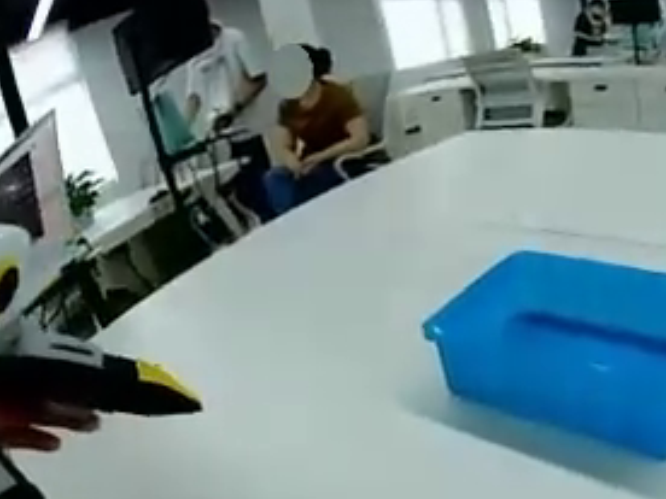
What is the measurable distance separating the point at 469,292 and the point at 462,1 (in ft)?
17.283

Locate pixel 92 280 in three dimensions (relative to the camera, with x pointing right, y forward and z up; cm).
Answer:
(-45.3, 88.8, -2.7)

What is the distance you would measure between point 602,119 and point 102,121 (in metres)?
3.552

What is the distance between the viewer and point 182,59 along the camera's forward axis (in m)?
1.783

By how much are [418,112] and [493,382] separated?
2.985 meters

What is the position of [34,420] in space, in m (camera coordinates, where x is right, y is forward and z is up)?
(-0.168, 0.235, -0.075)

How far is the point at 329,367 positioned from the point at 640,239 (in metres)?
0.325

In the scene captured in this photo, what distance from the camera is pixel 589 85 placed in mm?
2206

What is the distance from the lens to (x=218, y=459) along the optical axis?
0.340 m

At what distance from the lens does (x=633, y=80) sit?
2011 mm

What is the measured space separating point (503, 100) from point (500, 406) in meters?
2.598

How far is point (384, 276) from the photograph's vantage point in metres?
0.528

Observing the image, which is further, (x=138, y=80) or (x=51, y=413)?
(x=138, y=80)

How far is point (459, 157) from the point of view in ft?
3.072

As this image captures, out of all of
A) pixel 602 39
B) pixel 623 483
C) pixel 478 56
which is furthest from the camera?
pixel 602 39

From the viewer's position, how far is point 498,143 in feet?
3.239

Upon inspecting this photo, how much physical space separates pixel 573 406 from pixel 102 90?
4353mm

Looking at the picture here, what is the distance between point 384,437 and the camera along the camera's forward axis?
30.2 cm

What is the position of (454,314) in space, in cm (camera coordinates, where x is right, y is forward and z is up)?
(7.8, 31.9, -4.2)

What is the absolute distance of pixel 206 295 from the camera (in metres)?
0.665

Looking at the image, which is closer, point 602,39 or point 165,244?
point 165,244

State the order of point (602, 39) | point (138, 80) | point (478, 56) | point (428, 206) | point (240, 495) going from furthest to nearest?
point (602, 39) > point (478, 56) > point (138, 80) > point (428, 206) > point (240, 495)

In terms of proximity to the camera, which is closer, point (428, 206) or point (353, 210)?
point (428, 206)
